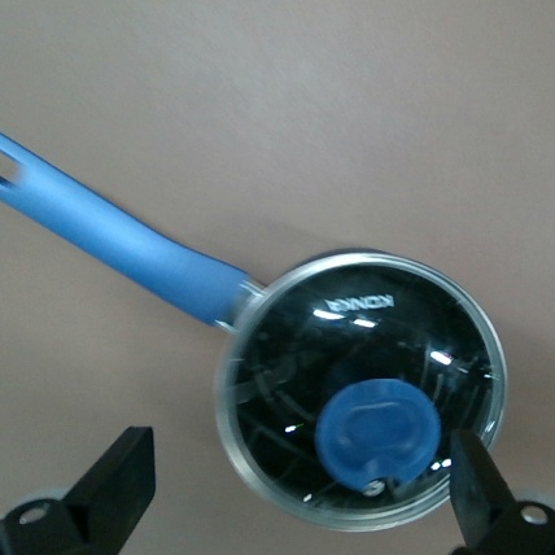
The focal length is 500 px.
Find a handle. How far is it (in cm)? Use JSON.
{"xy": [197, 283], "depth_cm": 31.1}
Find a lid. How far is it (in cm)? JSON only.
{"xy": [365, 357], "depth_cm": 30.9}
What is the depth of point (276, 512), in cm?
40.9
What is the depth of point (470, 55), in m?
0.360
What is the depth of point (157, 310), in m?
0.375
